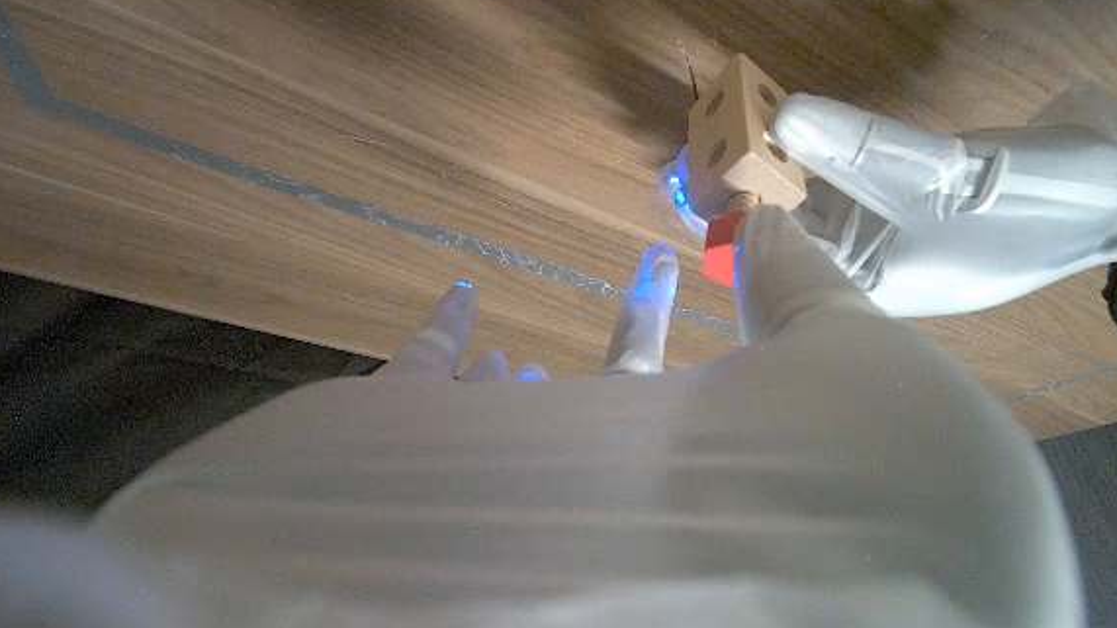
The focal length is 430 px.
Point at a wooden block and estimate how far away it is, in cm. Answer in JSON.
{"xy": [736, 161], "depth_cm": 16.2}
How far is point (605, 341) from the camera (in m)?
0.505
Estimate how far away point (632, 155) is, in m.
0.303
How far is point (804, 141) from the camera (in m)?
0.155
